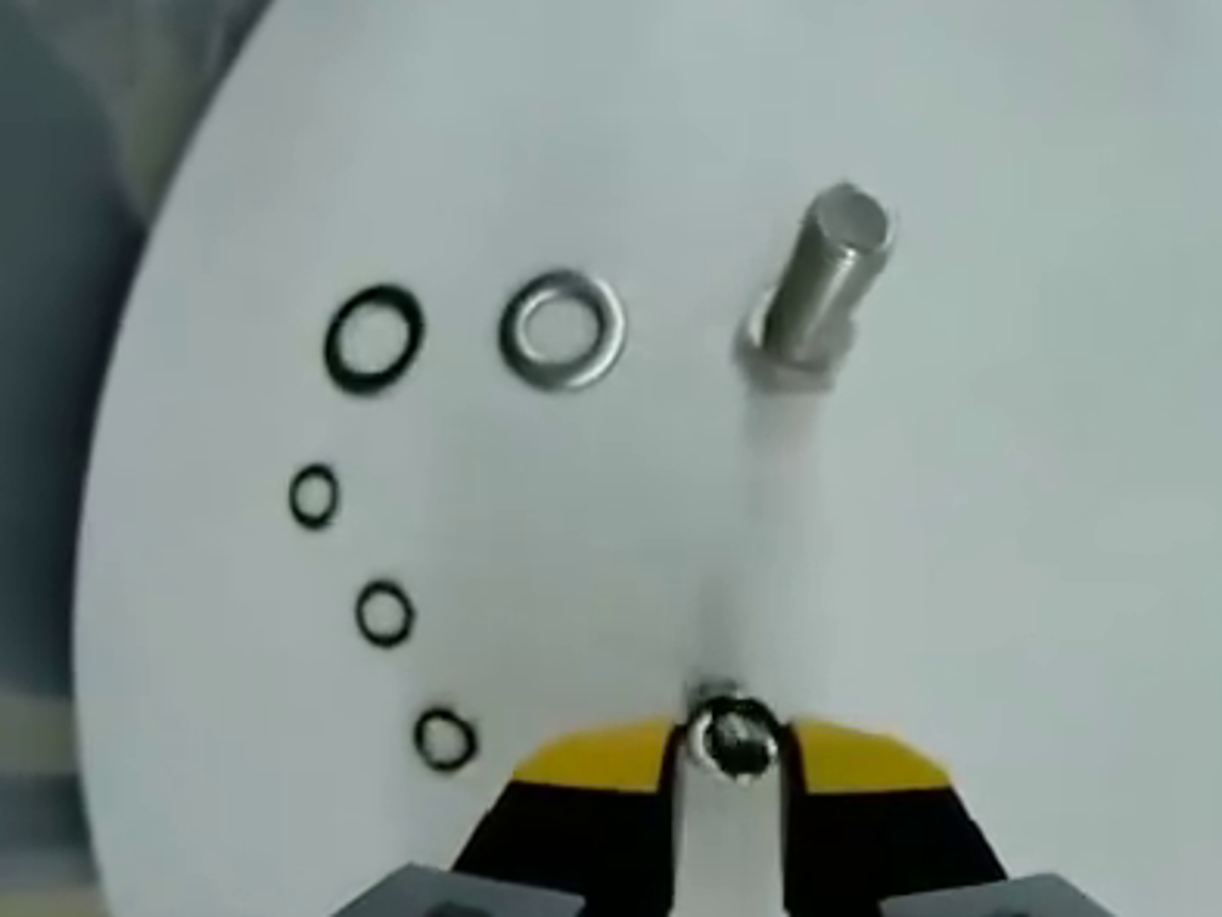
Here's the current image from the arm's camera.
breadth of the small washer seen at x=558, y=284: 3.6 centimetres
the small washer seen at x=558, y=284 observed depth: 18.4 centimetres
